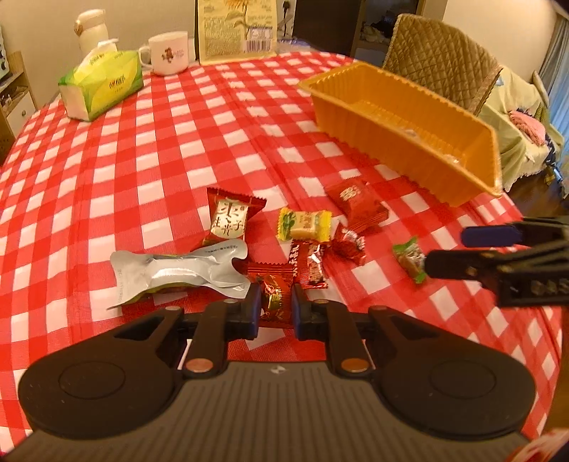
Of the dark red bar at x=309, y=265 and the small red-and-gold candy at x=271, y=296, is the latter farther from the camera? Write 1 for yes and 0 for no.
0

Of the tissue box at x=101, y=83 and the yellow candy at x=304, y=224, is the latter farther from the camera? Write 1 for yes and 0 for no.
0

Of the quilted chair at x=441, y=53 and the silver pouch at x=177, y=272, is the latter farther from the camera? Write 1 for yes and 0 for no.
0

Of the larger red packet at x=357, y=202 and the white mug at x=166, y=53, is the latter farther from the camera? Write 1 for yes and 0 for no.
1

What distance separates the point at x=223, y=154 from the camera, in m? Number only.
0.293

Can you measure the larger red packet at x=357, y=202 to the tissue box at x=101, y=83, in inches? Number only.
16.6

